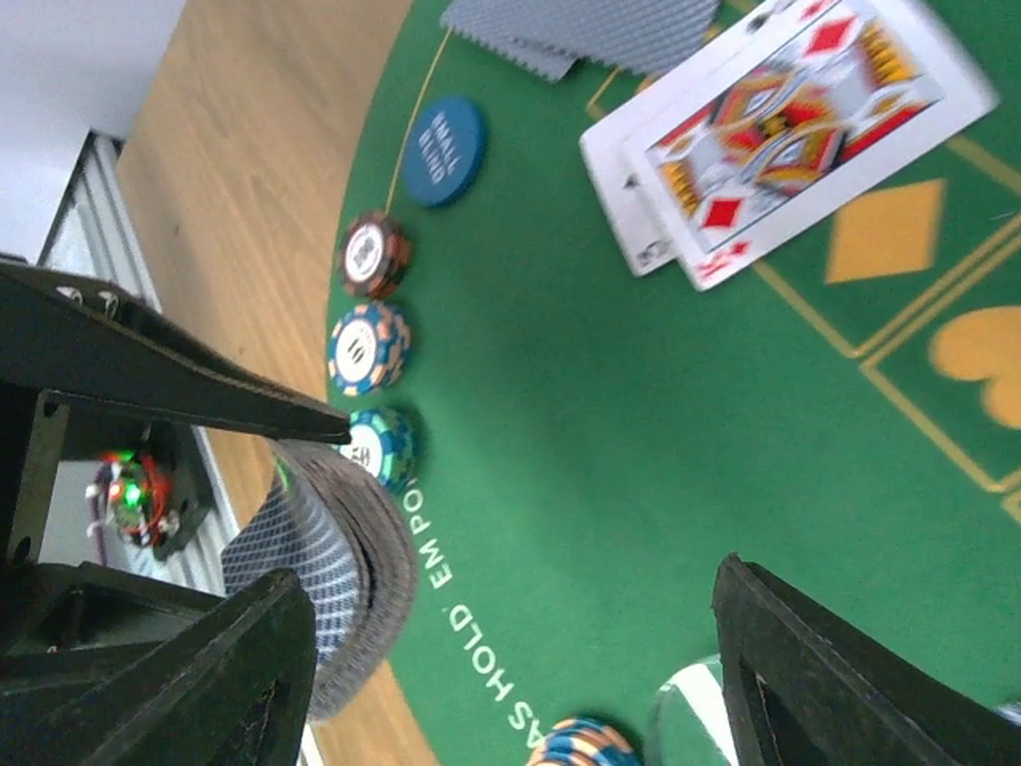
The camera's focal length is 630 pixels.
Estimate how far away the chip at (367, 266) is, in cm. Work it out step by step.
Physical span ~ 3.9 cm
Edge pixels: (351, 294), (395, 220)
Span in the image = sqrt((395 - 351)**2 + (294 - 220)**2) = 86 px
Depth = focal length * physical span / span in the image = 630 * 3.9 / 86 = 28.6 cm
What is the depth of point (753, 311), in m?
0.188
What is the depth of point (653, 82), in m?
0.216
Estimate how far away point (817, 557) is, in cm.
17.1
